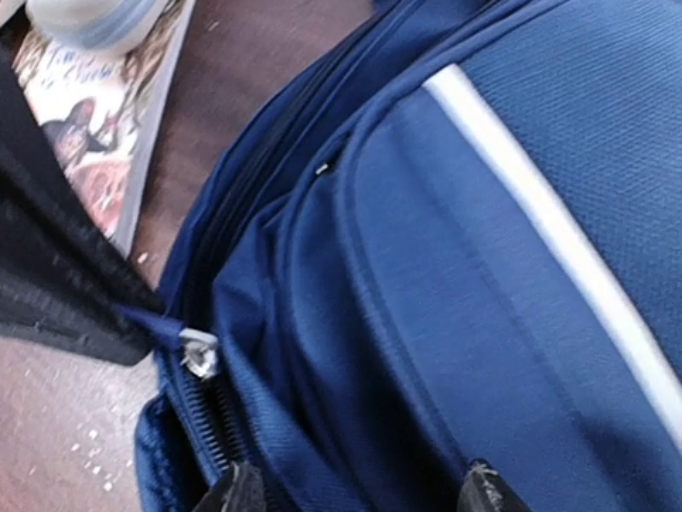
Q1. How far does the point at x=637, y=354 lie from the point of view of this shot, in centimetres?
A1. The point at x=637, y=354 is at a depth of 10.1 centimetres.

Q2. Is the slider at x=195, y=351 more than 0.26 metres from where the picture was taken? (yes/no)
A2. no

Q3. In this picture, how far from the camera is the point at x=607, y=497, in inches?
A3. The point at x=607, y=497 sits 3.7 inches from the camera.

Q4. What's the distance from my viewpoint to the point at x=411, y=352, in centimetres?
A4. Seen from the camera, the point at x=411, y=352 lies at a depth of 11.2 centimetres.

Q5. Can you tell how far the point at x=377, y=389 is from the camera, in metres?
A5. The z-distance from the camera to the point at x=377, y=389 is 0.115 metres.

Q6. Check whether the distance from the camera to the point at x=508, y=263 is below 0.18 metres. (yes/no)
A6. yes

